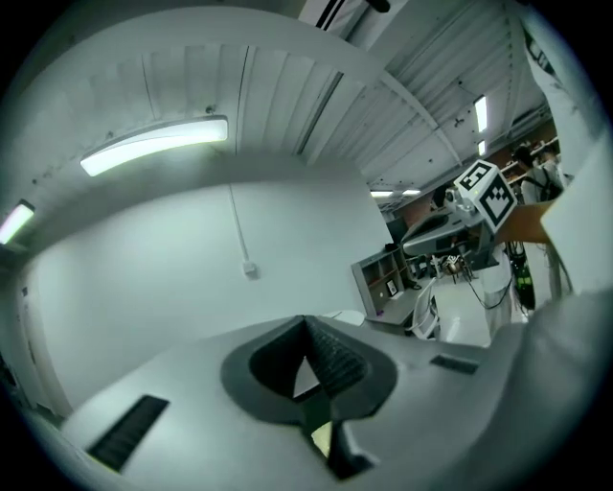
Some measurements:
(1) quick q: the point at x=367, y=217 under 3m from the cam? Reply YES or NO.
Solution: YES
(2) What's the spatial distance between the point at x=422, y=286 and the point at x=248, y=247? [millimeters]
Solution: 2094mm
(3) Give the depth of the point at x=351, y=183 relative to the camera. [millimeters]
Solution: 2009mm
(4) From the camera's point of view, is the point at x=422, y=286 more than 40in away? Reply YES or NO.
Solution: YES
